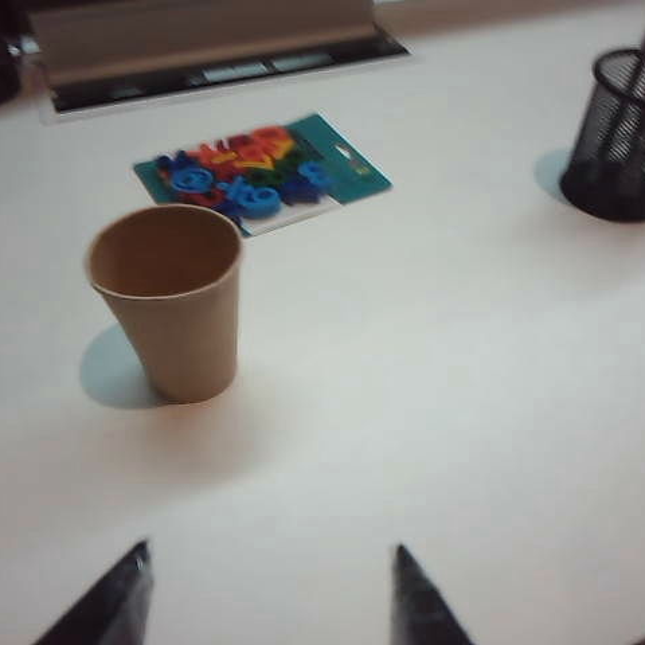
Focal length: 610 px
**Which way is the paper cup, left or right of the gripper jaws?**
My answer: left.

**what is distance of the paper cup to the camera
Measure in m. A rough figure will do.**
0.29 metres, roughly.

